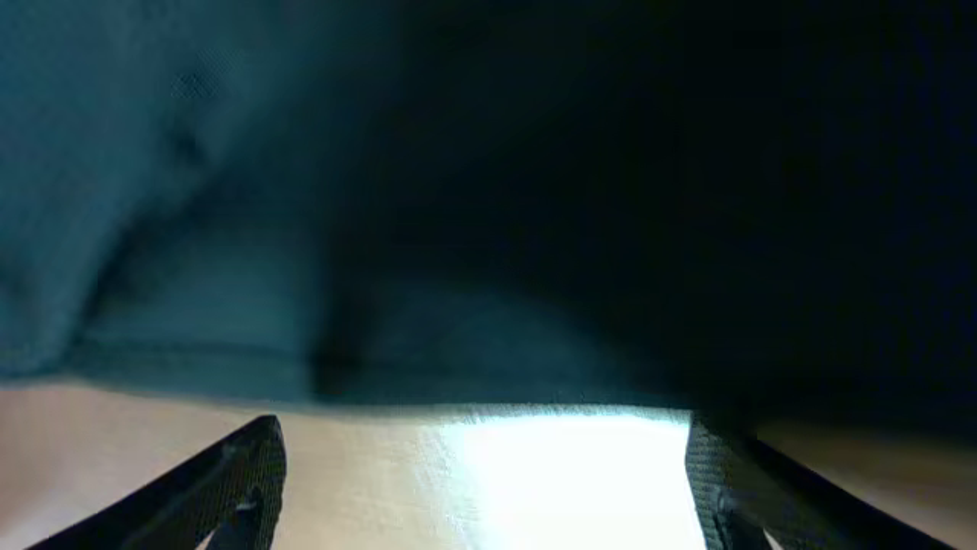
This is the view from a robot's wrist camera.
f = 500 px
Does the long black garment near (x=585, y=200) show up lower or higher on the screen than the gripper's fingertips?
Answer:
higher
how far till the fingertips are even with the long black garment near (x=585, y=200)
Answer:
approximately 2 cm
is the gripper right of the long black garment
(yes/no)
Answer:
no
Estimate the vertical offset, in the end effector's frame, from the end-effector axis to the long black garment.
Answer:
up 4 cm
